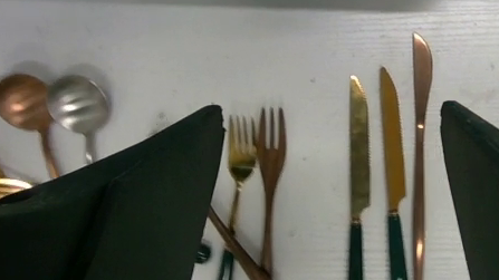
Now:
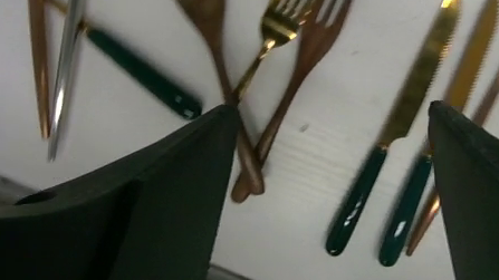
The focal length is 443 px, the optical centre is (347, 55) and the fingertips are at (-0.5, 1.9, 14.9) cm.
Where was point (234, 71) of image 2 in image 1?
[222, 211]
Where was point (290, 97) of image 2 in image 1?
[270, 212]
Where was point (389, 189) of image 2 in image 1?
[376, 255]
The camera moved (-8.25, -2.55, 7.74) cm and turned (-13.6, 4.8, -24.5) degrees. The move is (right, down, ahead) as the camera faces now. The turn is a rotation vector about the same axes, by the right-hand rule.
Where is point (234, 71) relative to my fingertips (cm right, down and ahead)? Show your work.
In image 1: (222, 211)
Lens distortion: small
Without the rotation = (222, 211) rotated by (13.6, -4.8, 24.5) degrees = (156, 34)
Parallax in x = 156 − 234 = -78 px
Pixels from centre = 156 − 347 = -191 px
Depth = (focal length × move right − pixels from centre × move ahead) / parallax = (443 × (-8.25) − (-191) × 7.74) / (-78) = (-3654.75 − (-1478.34)) / (-78) = -2176.41 / (-78) = 27.9 cm
Right of the camera = (x − centre x) × depth / focal length = (234 − 347) × 27.9 / 443 = -7.1 cm
Down from the camera = (y − centre y) × depth / focal length = (71 − 55) × 27.9 / 443 = 1.0 cm
From the fingertips = (right, down, depth) − fingertips = (-7.1, 1.0, 27.9) − (-0.5, 1.9, 14.9) = (-6.6, -0.9, 13.0) cm
Between the fingers? no
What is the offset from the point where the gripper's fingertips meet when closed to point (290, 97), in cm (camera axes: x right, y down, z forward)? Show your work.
In image 1: (270, 212)
Lens distortion: small
Without the rotation = (270, 212) rotated by (13.6, -4.8, 24.5) degrees = (201, 54)
Parallax in x = 201 − 290 = -89 px
Pixels from centre = 201 − 347 = -146 px
Depth = (focal length × move right − pixels from centre × move ahead) / parallax = (443 × (-8.25) − (-146) × 7.74) / (-89) = (-3654.75 − (-1130.04)) / (-89) = -2524.71 / (-89) = 28.4 cm
Right of the camera = (x − centre x) × depth / focal length = (290 − 347) × 28.4 / 443 = -3.7 cm
Down from the camera = (y − centre y) × depth / focal length = (97 − 55) × 28.4 / 443 = 2.7 cm
From the fingertips = (right, down, depth) − fingertips = (-3.7, 2.7, 28.4) − (-0.5, 1.9, 14.9) = (-3.2, 0.8, 13.5) cm
Between the fingers? no
